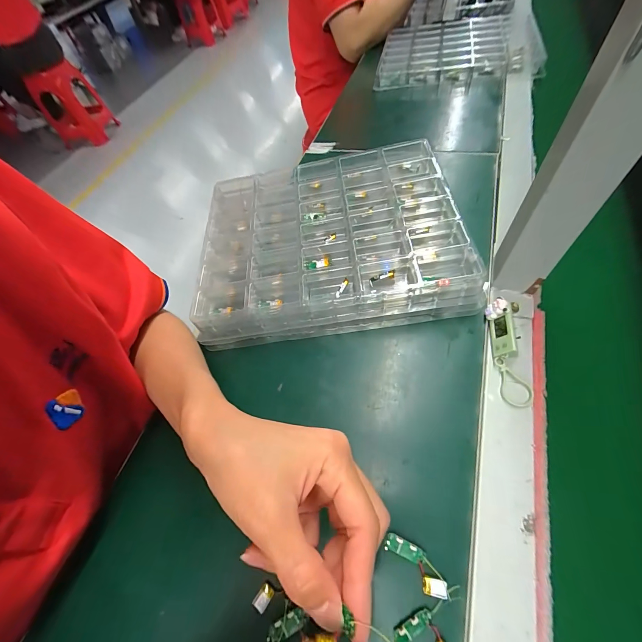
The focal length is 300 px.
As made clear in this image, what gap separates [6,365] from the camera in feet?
0.58

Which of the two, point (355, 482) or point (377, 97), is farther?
point (377, 97)

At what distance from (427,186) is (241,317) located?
271 mm

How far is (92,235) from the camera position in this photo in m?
0.25

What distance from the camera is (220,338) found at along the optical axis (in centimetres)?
31.9

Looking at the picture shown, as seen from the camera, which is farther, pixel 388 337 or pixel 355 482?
pixel 388 337

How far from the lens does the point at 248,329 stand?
0.32 meters

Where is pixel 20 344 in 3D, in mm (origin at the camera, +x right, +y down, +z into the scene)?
(-181, 14, 181)

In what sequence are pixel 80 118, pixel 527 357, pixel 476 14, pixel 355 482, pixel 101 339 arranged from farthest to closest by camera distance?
pixel 80 118 → pixel 476 14 → pixel 527 357 → pixel 101 339 → pixel 355 482

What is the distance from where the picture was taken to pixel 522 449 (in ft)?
0.80

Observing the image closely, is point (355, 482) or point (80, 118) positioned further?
point (80, 118)

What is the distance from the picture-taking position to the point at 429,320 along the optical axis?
12.37 inches

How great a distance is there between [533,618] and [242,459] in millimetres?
220

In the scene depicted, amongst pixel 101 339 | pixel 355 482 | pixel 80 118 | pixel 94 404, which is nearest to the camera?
pixel 355 482

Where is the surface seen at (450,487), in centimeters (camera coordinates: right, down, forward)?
(10.4, 13.3, 24.0)

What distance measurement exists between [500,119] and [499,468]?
508mm

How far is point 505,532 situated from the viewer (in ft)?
0.72

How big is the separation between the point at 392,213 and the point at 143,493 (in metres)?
0.38

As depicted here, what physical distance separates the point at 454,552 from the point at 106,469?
0.953ft

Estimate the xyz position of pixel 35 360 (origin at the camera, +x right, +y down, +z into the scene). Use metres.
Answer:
(-0.180, 0.025, 0.189)

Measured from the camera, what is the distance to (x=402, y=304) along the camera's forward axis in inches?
11.82

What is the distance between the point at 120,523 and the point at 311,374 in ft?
0.69

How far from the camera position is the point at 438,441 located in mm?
258
